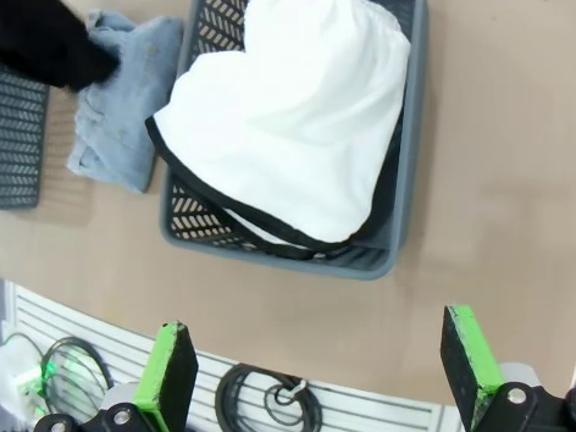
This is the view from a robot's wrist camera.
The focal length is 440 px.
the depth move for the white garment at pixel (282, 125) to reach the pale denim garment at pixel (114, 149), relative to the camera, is farther
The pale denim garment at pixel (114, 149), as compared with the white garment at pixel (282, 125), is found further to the left in the image.
